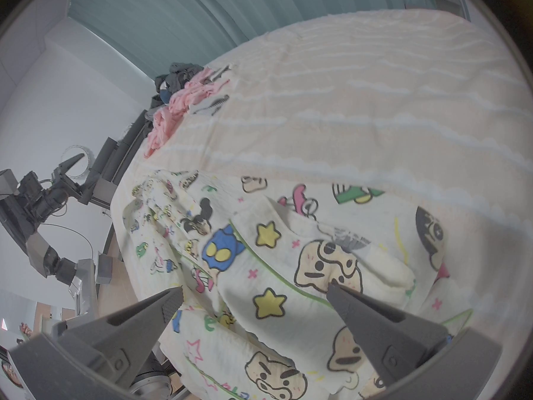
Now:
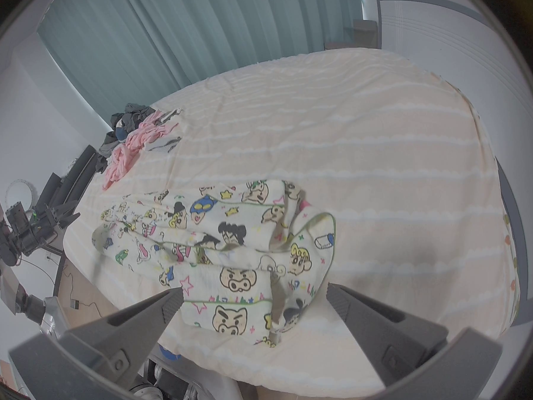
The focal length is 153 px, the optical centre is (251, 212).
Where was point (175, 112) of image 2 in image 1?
[226, 68]
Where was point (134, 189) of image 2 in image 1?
[169, 162]
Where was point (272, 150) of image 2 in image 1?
[381, 124]
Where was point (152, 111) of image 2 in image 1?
[201, 69]
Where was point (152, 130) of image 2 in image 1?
[199, 89]
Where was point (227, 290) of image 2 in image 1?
[253, 384]
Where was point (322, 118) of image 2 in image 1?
[453, 90]
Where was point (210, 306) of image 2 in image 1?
[223, 390]
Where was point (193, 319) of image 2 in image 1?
[200, 381]
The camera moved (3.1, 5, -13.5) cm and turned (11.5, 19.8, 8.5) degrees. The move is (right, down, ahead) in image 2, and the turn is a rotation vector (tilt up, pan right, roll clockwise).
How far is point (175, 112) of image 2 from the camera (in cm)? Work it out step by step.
Match in image 1: (226, 68)
Lens distortion: too large to triangulate
Estimated depth ≈ 65.4 cm
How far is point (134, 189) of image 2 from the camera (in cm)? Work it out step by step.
Match in image 1: (169, 162)
Lens distortion: too large to triangulate
Estimated depth ≈ 42.9 cm
